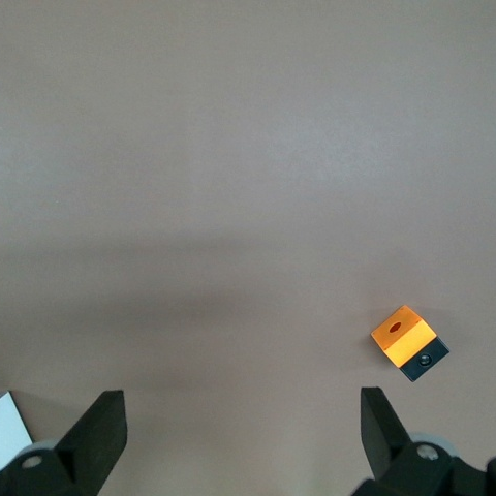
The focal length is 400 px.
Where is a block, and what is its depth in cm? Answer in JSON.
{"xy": [408, 341], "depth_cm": 55.2}
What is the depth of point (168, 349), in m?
0.631
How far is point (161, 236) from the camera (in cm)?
60.1
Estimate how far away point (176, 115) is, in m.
0.572
